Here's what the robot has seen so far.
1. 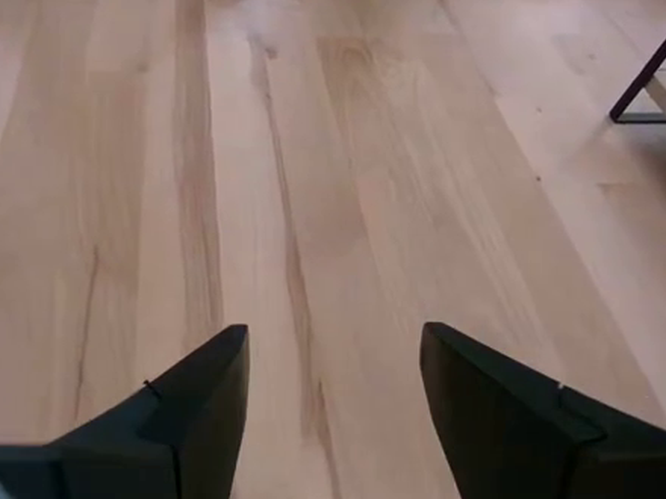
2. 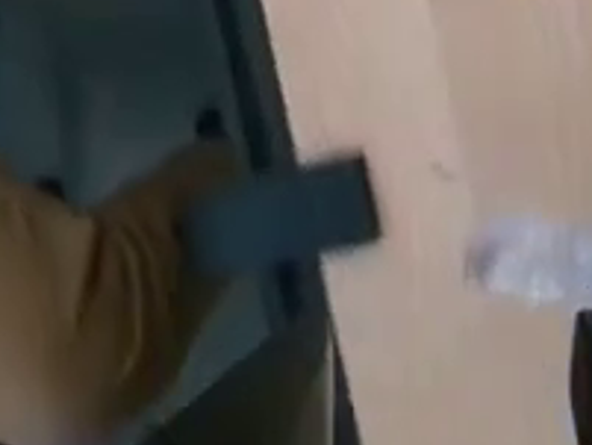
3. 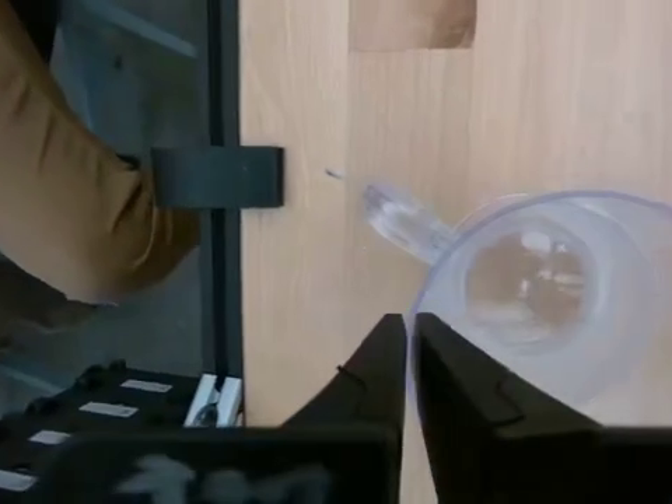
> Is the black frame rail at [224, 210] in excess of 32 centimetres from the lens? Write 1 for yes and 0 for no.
0
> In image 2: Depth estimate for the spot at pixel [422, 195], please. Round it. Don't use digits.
Twenty-five centimetres.
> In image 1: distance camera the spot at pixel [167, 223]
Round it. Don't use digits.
Twenty-nine centimetres.
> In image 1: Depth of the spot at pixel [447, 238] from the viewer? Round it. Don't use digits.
Thirty-two centimetres.
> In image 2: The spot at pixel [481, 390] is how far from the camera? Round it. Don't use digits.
Twenty-six centimetres.
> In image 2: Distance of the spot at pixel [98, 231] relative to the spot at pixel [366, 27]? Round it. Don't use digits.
Thirty-nine centimetres.
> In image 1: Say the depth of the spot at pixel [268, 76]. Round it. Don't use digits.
Thirty-nine centimetres.
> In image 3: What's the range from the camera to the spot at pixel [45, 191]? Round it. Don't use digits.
Forty-seven centimetres.
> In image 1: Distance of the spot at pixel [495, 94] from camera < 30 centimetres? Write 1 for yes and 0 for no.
0
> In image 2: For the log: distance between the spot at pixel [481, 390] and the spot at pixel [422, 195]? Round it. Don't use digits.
Five centimetres.
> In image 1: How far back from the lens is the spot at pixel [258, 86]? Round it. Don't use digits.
Thirty-eight centimetres.
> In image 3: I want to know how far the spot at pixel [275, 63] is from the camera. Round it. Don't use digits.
Eighteen centimetres.
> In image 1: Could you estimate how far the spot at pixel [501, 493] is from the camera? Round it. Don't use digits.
Eight centimetres.
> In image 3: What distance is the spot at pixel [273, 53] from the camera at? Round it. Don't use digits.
Eighteen centimetres.
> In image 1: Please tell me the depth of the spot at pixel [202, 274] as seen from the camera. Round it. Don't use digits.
Twenty-seven centimetres.
